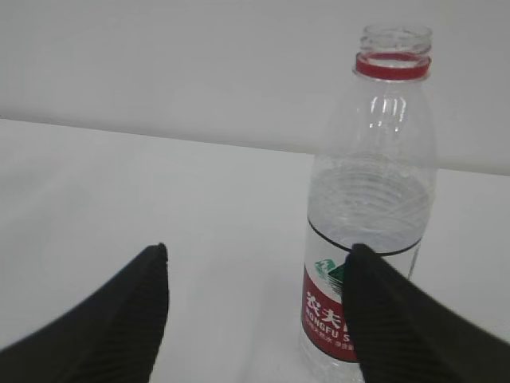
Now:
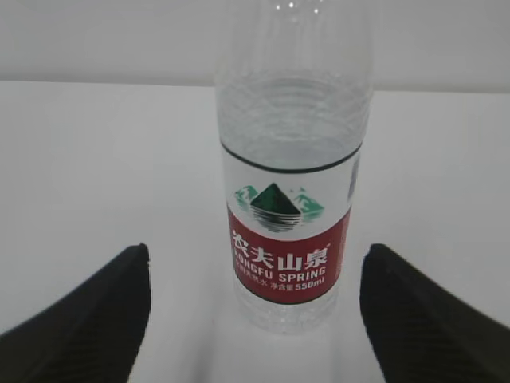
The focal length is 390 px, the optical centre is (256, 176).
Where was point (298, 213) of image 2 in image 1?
hidden
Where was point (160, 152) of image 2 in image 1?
[237, 208]
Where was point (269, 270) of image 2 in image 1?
[336, 330]
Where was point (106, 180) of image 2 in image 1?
[191, 229]
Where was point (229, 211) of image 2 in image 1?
[307, 276]
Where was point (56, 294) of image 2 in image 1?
hidden
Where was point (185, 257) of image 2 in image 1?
[255, 306]
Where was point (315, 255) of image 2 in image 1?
hidden
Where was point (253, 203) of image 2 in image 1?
[330, 273]
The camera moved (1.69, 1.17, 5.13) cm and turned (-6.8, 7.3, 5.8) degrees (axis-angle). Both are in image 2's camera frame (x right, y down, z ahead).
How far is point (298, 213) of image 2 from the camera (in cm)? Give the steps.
Same point in image 1: hidden, so can't triangulate
Depth by eye ≈ 16.4 cm
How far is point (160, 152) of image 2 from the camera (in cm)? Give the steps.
Same point in image 1: (237, 208)
Lens distortion: small
Corrected for the turn = (237, 208) rotated by (6.8, -7.3, -5.8) degrees = (188, 166)
Shift in x = 188 - 160 = 28 px
Pixels from centre = 188 - 256 = -68 px
Depth = (focal length · move right - pixels from centre · move ahead) / shift = (390 · 1.69 - (-68) · 5.13) / 28 = (659.1 - (-348.84)) / 28 = 1007.94 / 28 = 36.0 cm
